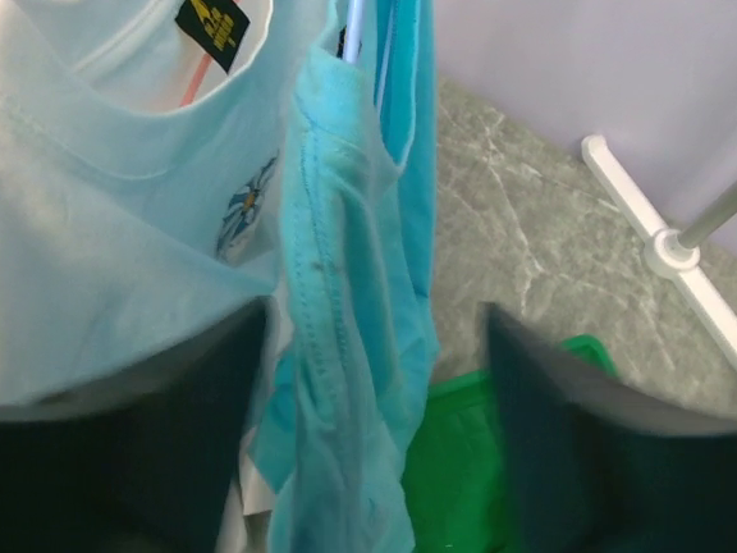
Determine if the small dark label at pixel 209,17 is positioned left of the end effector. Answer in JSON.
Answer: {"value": true}
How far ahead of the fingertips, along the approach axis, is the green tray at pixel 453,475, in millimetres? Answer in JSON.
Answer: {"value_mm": 54}
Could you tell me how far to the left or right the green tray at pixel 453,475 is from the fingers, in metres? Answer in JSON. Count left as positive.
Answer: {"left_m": -0.059}
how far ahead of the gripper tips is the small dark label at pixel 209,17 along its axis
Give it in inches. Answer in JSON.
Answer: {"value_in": 5.5}
